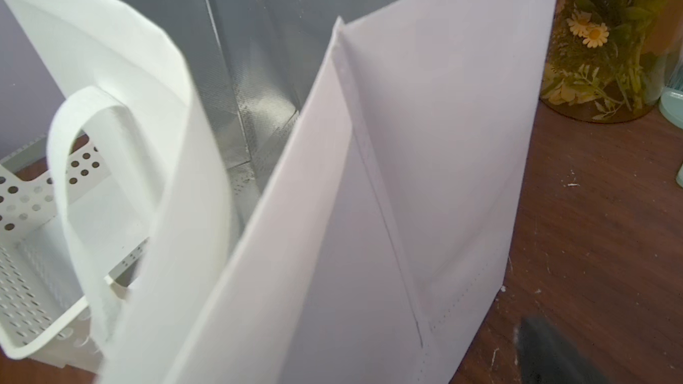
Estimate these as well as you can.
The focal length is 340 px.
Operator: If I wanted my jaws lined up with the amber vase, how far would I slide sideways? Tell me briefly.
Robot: Best guess: 226 millimetres to the right.
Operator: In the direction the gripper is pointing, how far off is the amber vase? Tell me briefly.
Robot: Around 279 millimetres forward.
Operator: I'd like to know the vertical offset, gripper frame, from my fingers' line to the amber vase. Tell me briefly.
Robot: Looks like 43 millimetres up.
